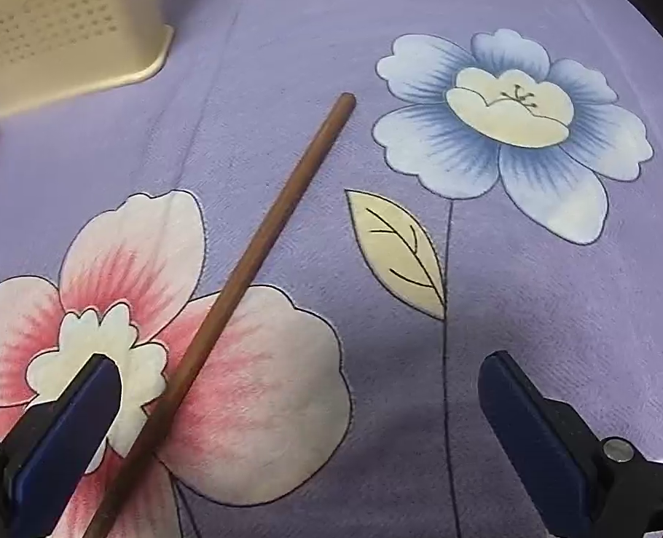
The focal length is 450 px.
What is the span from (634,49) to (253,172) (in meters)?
0.248

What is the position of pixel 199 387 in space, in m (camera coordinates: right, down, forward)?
(-0.042, 0.039, 0.136)

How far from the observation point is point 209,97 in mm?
208

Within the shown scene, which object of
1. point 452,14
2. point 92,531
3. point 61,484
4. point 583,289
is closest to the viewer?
point 61,484

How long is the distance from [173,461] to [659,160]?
237 millimetres

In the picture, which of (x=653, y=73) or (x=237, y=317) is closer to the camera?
(x=237, y=317)

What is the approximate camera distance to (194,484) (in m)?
0.120

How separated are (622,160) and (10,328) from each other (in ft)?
0.905

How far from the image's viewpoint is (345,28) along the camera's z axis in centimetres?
23.0

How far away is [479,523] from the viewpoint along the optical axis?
10.9 cm

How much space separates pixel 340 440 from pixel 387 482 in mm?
19

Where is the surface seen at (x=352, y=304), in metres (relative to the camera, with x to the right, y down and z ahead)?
(0.007, 0.012, 0.148)

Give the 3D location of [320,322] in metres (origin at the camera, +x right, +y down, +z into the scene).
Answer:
(-0.004, 0.018, 0.145)

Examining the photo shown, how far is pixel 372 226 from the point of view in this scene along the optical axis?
16.3 cm

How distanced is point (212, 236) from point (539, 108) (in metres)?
0.160

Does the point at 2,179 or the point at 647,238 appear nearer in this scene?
the point at 647,238

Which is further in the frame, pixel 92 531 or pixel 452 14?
pixel 452 14

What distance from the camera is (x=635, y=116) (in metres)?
0.182

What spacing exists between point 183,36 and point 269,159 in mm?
135

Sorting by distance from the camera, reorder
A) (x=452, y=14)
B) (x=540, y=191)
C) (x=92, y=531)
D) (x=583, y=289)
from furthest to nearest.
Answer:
(x=452, y=14) → (x=540, y=191) → (x=583, y=289) → (x=92, y=531)

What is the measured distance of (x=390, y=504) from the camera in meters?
0.115

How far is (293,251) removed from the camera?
0.160 meters

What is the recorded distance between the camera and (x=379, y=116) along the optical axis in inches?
7.54
